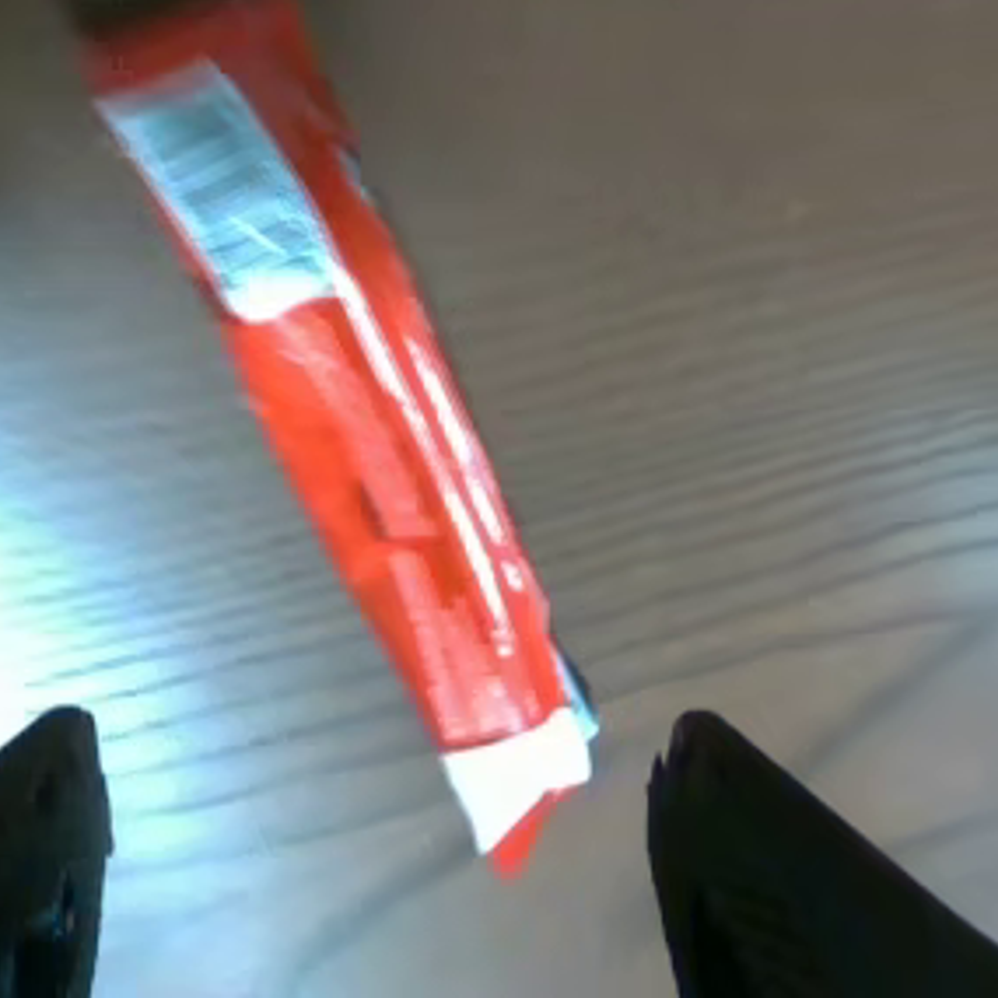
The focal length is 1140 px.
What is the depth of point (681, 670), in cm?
22.1
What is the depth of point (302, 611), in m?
0.182
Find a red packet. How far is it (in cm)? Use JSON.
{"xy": [215, 103], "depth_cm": 14.0}
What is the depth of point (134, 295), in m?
0.156
